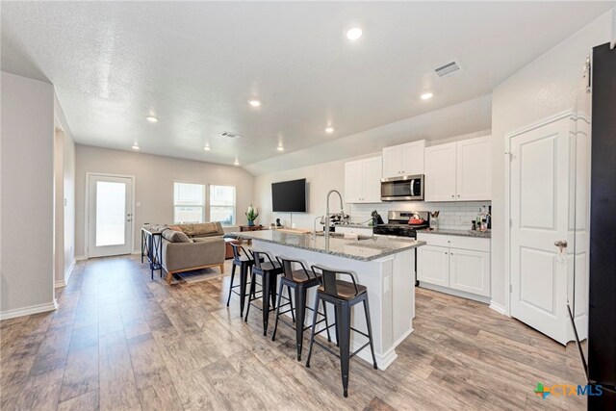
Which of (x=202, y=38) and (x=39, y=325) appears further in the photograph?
(x=39, y=325)

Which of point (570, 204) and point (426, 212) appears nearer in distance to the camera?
point (570, 204)

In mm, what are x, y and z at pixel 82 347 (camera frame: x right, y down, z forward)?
(-2021, 1276, 2164)

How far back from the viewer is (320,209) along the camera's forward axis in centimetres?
643

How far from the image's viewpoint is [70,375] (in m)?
1.81

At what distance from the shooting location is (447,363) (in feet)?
6.39

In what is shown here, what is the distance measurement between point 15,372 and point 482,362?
3611mm

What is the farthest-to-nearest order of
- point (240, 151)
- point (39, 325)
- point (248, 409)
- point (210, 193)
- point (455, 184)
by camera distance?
point (210, 193)
point (240, 151)
point (455, 184)
point (39, 325)
point (248, 409)

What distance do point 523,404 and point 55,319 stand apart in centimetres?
433

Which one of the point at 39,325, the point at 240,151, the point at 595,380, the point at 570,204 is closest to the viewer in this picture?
the point at 595,380

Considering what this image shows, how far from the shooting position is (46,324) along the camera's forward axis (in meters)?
2.55

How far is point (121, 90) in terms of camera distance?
9.87ft

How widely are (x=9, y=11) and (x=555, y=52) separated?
4.48 meters

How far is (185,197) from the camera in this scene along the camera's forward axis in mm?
7348

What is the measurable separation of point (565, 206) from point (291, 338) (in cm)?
257

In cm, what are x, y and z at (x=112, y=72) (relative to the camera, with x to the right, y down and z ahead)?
(-210, -143, 260)

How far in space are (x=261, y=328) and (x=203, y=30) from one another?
279cm

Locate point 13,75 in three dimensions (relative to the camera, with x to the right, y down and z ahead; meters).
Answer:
(-3.26, -1.44, 2.68)

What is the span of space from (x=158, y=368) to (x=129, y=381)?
188 mm

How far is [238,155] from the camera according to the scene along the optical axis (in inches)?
264

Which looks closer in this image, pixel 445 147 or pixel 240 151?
pixel 445 147

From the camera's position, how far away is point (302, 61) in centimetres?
238

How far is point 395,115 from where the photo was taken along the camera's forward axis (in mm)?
3721
